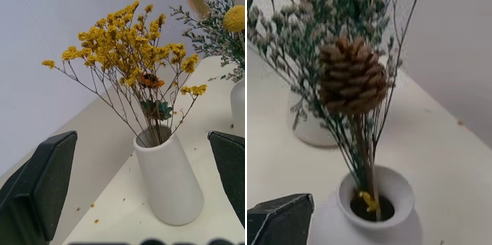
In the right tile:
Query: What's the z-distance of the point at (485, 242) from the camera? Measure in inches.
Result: Roughly 14.6 inches.
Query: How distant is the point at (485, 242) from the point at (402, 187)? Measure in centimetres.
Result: Around 17.8 centimetres, point to point.
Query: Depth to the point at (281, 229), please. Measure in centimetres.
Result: 8.0 centimetres.
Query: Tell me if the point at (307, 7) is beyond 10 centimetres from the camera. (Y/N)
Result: Y
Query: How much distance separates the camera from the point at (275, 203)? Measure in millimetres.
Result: That's 95 millimetres.
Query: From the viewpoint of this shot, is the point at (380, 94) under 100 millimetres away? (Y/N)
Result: N
